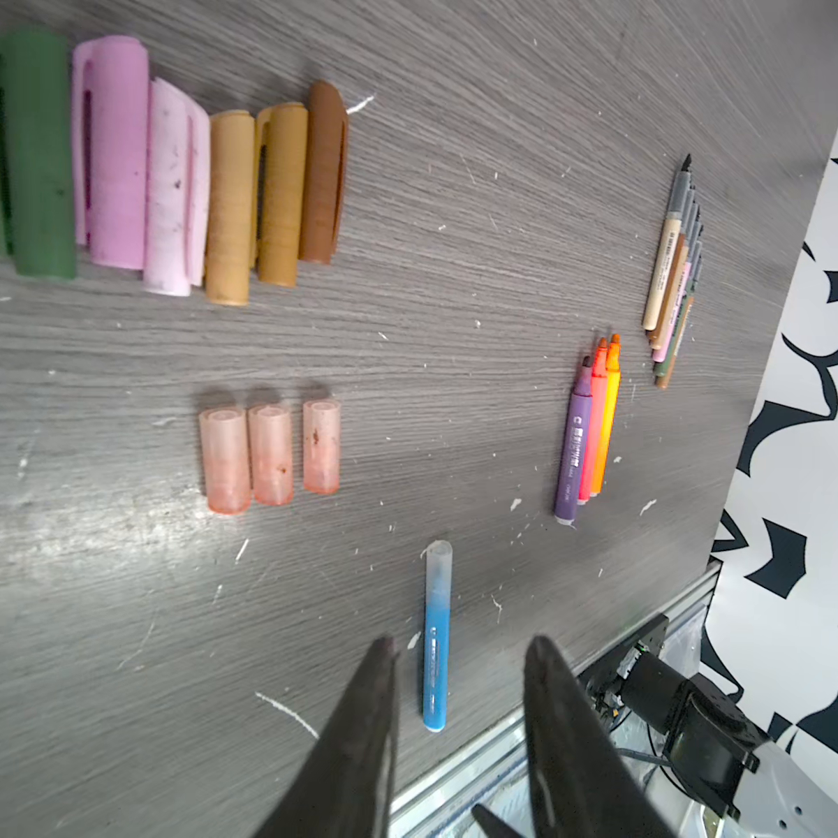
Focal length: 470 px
sideways move to the translucent pinkish pen cap @ (318, 411)	left: 2 inches
the translucent pinkish pen cap @ (318, 411) depth	8 inches
